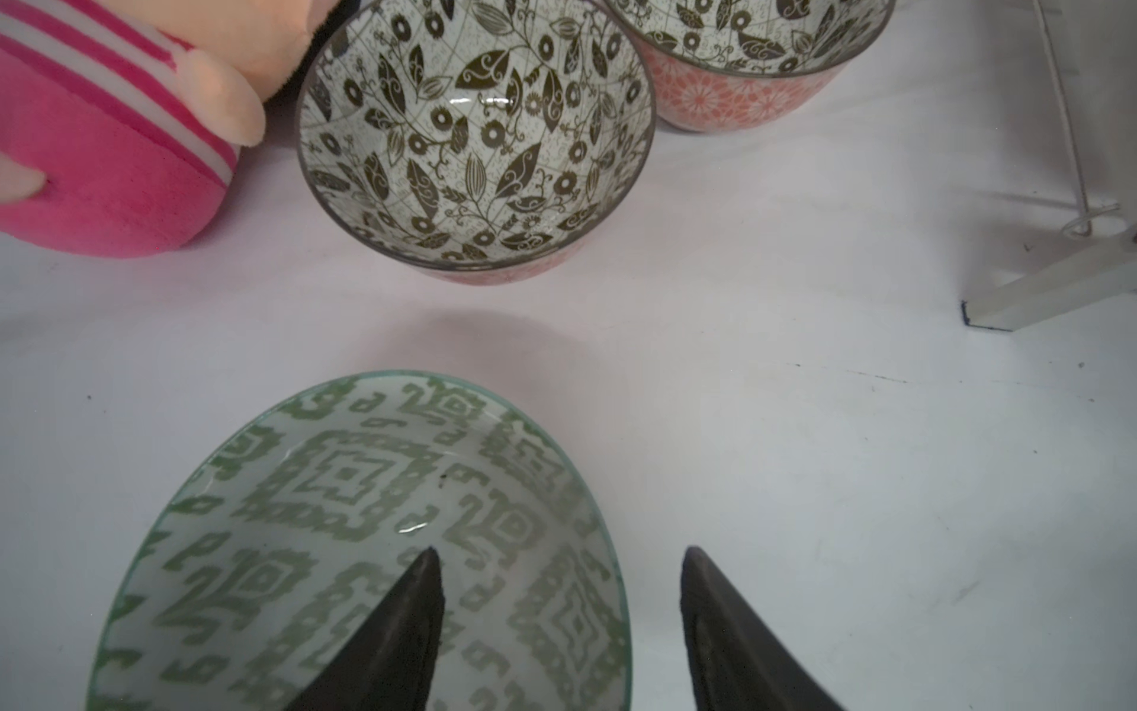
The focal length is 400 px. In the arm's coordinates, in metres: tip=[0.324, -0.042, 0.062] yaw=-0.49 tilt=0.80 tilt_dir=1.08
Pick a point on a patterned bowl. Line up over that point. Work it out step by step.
Patterned bowl: pixel (511, 524)
Where the gripper would land: (558, 546)
Error right in the picture ≈ -0.017 m
Error up in the picture ≈ 0.008 m
Picture right, in the arm's axes = (cos(yaw), sin(yaw)) = (cos(-0.49), sin(-0.49)) = (0.882, -0.471)
Picture up, in the arm's axes = (-sin(yaw), cos(yaw)) = (0.471, 0.882)
Move = error right × picture right + error up × picture up = -0.017 × (0.882, -0.471) + 0.008 × (0.471, 0.882) = (-0.011, 0.015) m
Target = tip + move = (0.324, -0.042) + (-0.011, 0.015) = (0.313, -0.027) m
Length of the move = √((-0.011)² + 0.015²) = 0.019 m
Already lined up (within 0.02 m)? 0.019 < 0.02, so yes
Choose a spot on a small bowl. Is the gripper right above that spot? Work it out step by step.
Small bowl: pixel (787, 50)
Where the gripper would land: (558, 546)
Error right in the picture ≈ 0.110 m
Error up in the picture ≈ 0.205 m
Picture right, in the arm's axes = (cos(yaw), sin(yaw)) = (cos(-0.49), sin(-0.49)) = (0.882, -0.471)
Picture up, in the arm's axes = (-sin(yaw), cos(yaw)) = (0.471, 0.882)
Move = error right × picture right + error up × picture up = 0.110 × (0.882, -0.471) + 0.205 × (0.471, 0.882) = (0.194, 0.129) m
Target = tip + move = (0.324, -0.042) + (0.194, 0.129) = (0.518, 0.087) m
Length of the move = √(0.194² + 0.129²) = 0.233 m
Lined up (within 0.02 m)? 0.233 ≥ 0.02, so no
